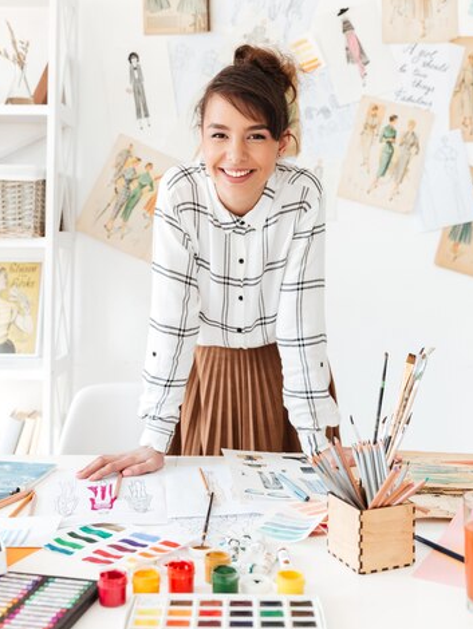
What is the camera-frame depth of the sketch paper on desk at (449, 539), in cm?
99.3
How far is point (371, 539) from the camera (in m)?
0.982
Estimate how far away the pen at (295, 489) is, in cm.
125.4
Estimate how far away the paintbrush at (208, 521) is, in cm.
110.5
